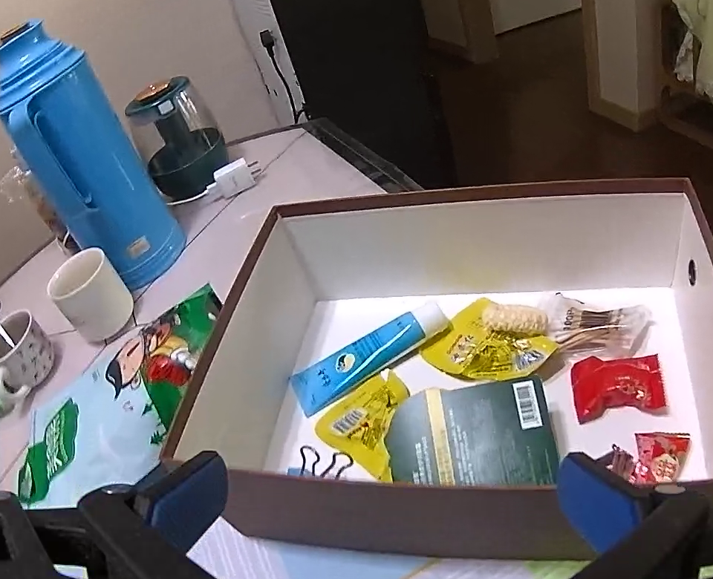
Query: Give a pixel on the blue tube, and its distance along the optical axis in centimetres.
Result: (367, 352), 45 cm
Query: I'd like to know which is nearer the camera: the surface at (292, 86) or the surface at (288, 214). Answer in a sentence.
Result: The surface at (288, 214) is in front.
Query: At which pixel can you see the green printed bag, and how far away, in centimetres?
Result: (143, 371), 44 cm
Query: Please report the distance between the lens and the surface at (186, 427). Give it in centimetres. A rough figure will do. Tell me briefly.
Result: Looks like 33 cm.
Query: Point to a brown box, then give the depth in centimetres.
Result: (477, 196), 42 cm
